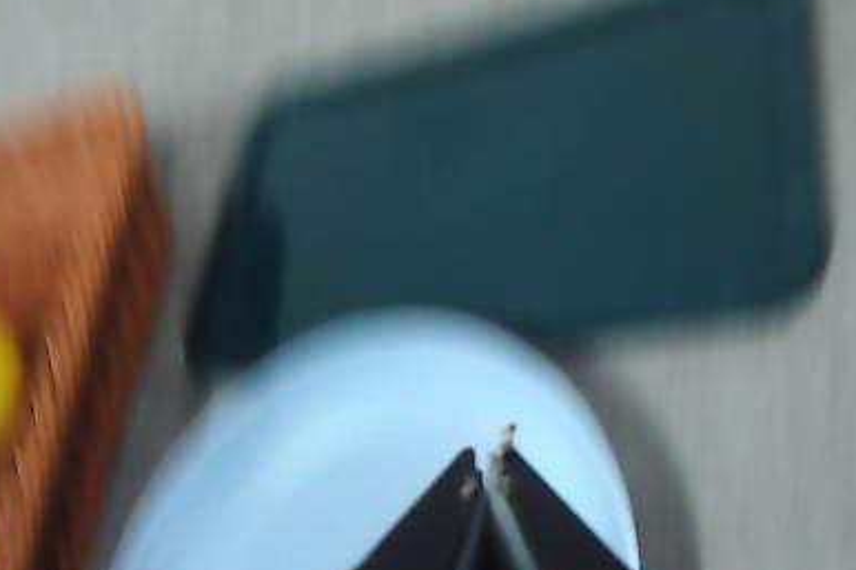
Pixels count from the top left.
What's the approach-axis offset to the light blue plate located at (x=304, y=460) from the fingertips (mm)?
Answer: Measured along the approach axis, the fingertips are short of the light blue plate located at (x=304, y=460) by 218 millimetres.
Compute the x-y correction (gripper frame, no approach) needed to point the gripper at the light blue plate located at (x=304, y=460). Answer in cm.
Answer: In the gripper's frame, pointing the fingers straight at the light blue plate located at (x=304, y=460) calls for a shift of 6.8 centimetres left and 12.5 centimetres down.
